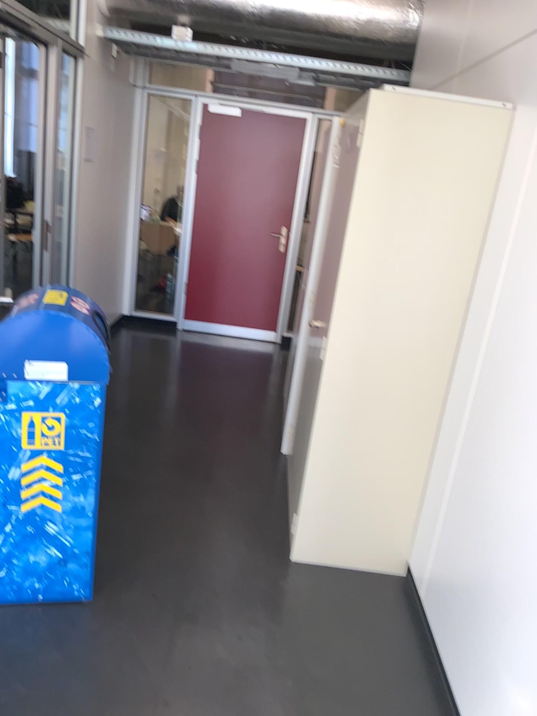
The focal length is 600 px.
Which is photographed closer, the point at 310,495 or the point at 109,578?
the point at 109,578

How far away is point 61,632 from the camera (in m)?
2.03

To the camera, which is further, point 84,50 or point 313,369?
point 84,50

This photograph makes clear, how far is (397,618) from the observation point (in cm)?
232

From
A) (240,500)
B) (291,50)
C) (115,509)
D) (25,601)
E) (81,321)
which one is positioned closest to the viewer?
(81,321)

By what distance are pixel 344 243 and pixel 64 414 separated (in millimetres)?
1155

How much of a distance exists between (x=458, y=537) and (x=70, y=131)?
130 inches

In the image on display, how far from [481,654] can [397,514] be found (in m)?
0.83

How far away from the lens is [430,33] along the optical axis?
10.9ft

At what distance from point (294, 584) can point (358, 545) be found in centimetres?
34

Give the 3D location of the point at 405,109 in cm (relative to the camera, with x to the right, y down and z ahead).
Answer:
(47, -86, 207)

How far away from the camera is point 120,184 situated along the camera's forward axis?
15.9ft

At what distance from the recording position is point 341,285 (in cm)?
225

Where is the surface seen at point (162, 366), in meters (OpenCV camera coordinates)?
(-0.85, 0.08, 4.72)

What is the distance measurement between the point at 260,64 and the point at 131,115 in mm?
1205

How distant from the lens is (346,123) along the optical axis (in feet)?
7.81

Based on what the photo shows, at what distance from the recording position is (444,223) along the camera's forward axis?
7.15ft

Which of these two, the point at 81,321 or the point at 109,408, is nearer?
the point at 81,321

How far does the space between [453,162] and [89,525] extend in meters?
1.82

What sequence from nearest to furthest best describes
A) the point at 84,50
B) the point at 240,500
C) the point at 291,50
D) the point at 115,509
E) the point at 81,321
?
the point at 81,321
the point at 115,509
the point at 240,500
the point at 84,50
the point at 291,50

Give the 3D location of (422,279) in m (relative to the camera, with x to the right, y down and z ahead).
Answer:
(0.57, -0.29, 2.24)

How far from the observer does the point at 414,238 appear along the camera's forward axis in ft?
7.21

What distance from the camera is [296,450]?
121 inches
